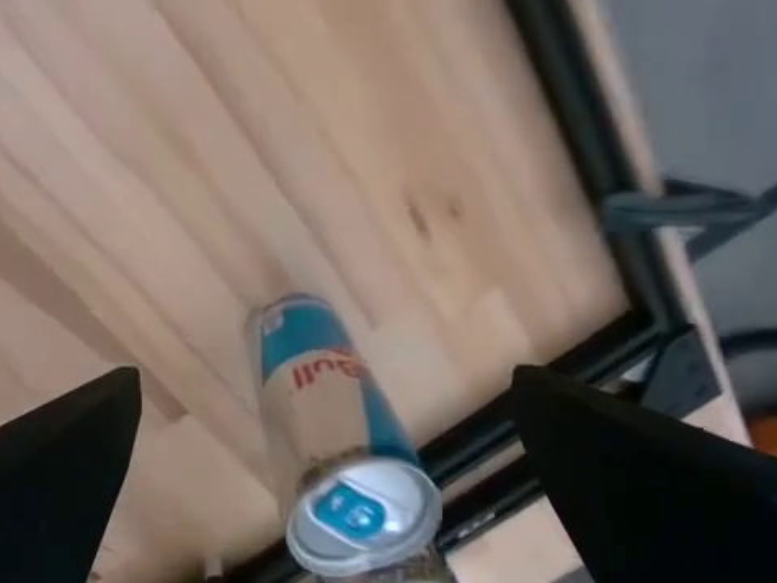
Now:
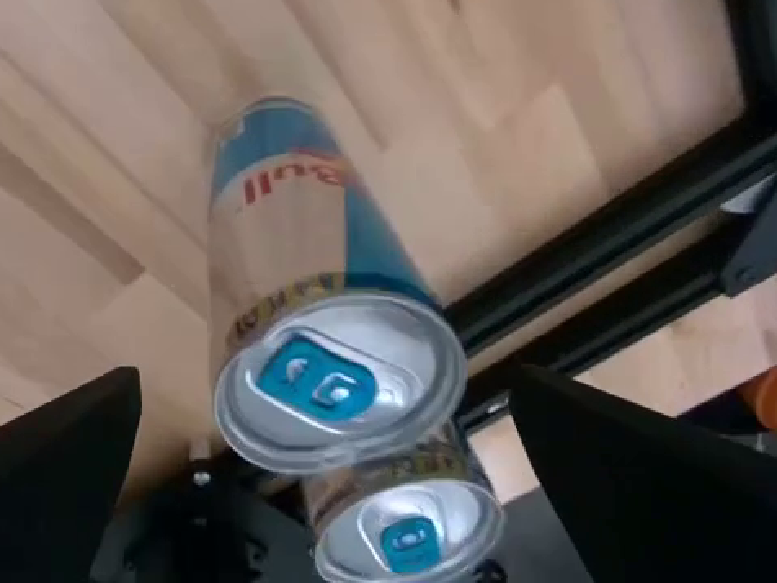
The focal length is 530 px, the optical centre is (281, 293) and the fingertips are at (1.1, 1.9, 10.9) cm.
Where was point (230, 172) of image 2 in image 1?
[278, 358]
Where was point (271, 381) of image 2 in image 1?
[322, 511]
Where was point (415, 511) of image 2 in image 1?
out of view
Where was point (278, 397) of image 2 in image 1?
[325, 522]
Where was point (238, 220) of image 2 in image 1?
[292, 401]
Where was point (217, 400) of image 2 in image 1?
[289, 524]
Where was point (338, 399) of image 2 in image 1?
[362, 524]
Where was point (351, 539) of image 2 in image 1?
out of view
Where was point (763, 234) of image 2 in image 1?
[653, 396]
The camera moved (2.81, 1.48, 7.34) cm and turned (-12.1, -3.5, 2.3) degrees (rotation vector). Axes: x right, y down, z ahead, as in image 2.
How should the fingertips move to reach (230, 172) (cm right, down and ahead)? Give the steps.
Match in image 1: (278, 358)
Lens distortion: small
Without the rotation = (278, 358) rotated by (12.1, 3.5, -2.3) degrees = (311, 245)
Parallax in x = 311 - 230 = 81 px
Pixels from centre = 311 - 281 = 30 px
Depth = (focal length * move right - pixels from centre * move ahead) / parallax = (530 * 2.81 - 30 * 7.34) / 81 = (1489.3 - 220.2) / 81 = 1269.1 / 81 = 15.7 cm
Right of the camera = (x - centre x) * depth / focal length = (230 - 281) * 15.7 / 530 = -1.5 cm
Down from the camera = (y - centre y) * depth / focal length = (172 - 293) * 15.7 / 530 = -3.6 cm
From the fingertips = (right, down, depth) - fingertips = (-1.5, -3.6, 15.7) - (1.1, 1.9, 10.9) = (-2.6, -5.5, 4.8) cm
Between the fingers? no
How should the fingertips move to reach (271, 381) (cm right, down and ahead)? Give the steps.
Match in image 1: (322, 511)
Lens distortion: small
Without the rotation = (322, 511) rotated by (12.1, 3.5, -2.3) degrees = (358, 388)
Parallax in x = 358 - 271 = 87 px
Pixels from centre = 358 - 281 = 77 px
Depth = (focal length * move right - pixels from centre * move ahead) / parallax = (530 * 2.81 - 77 * 7.34) / 87 = (1489.3 - 565.18) / 87 = 924.12 / 87 = 10.6 cm
Right of the camera = (x - centre x) * depth / focal length = (271 - 281) * 10.6 / 530 = -0.2 cm
Down from the camera = (y - centre y) * depth / focal length = (381 - 293) * 10.6 / 530 = 1.8 cm
From the fingertips = (right, down, depth) - fingertips = (-0.2, 1.8, 10.6) - (1.1, 1.9, 10.9) = (-1.3, -0.1, -0.3) cm
Between the fingers? yes
